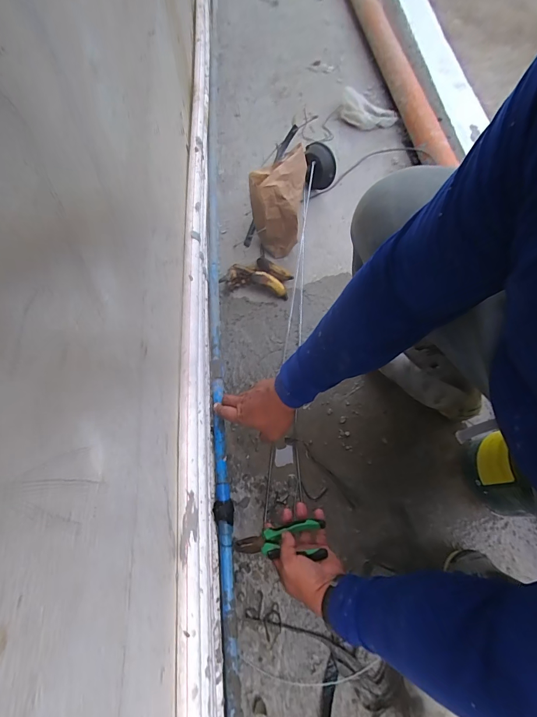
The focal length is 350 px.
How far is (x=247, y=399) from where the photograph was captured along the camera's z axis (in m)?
0.60

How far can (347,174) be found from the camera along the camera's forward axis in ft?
3.51

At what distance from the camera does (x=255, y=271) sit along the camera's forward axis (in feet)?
2.77

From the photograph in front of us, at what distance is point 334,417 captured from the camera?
75.2cm

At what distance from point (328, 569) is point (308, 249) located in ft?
2.39

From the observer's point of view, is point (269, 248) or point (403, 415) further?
point (269, 248)

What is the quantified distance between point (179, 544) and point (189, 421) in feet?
0.49

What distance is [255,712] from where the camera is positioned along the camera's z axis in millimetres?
552

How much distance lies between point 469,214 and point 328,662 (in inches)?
27.32

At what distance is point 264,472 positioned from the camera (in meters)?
0.70

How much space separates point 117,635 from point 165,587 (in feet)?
0.45

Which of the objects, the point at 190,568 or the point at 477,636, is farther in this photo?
the point at 190,568

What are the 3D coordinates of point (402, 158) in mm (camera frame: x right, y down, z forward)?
(424, -632, 1091)

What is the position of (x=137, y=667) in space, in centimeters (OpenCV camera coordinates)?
(-10.1, 23.9, 26.7)

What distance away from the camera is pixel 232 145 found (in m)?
1.09

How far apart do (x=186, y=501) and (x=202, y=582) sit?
0.321ft

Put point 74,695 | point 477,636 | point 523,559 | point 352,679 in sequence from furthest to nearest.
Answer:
point 523,559
point 352,679
point 477,636
point 74,695

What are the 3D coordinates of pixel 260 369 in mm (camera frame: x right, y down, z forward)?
(-19, 26, 789)

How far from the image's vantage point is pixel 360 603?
0.41 metres

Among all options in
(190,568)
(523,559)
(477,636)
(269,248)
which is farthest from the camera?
(269,248)

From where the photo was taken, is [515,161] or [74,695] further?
[515,161]

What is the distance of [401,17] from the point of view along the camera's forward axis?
4.905 feet

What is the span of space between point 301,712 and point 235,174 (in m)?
1.23
